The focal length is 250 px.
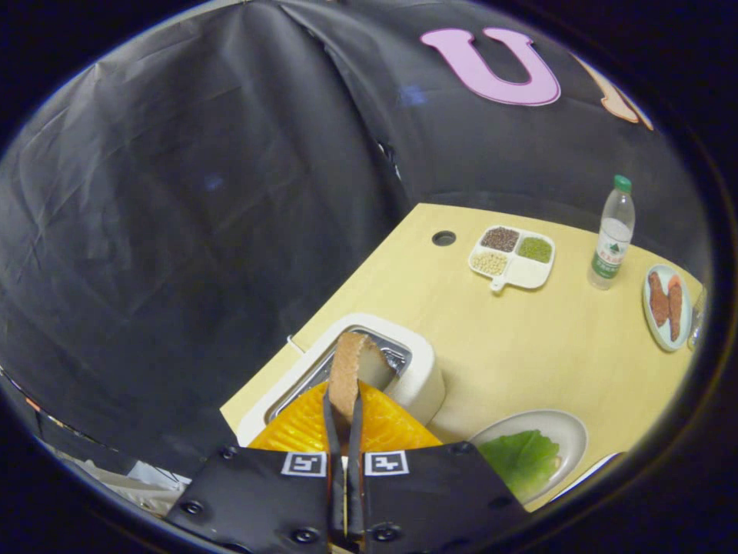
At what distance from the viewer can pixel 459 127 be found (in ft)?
1.633

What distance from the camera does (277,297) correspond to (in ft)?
2.212

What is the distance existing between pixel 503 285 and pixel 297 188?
1.831ft

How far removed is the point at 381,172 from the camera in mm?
725

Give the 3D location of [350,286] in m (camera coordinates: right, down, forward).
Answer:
(-0.038, 0.023, 0.528)

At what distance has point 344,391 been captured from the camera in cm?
11.3

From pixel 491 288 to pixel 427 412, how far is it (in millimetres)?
258

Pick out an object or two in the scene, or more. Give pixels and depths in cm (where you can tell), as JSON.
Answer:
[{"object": "bread slice", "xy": [351, 369]}, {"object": "pale wooden worktop", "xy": [524, 346], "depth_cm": 30.4}, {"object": "green cap", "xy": [622, 184]}, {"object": "toaster", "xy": [420, 369], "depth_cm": 17.2}]

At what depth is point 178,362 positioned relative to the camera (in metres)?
0.509

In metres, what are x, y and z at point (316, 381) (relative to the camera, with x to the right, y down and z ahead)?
(-0.045, 0.105, 0.201)

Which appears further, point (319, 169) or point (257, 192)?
point (319, 169)

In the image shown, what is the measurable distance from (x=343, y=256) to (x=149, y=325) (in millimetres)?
609

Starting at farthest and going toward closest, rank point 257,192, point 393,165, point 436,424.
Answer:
point 393,165 > point 257,192 > point 436,424

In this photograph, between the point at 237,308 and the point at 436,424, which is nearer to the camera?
the point at 436,424

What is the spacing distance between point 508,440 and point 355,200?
0.737m

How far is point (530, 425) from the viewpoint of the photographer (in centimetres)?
20.0

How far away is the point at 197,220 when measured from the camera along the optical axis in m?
0.475

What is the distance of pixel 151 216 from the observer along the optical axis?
389 millimetres
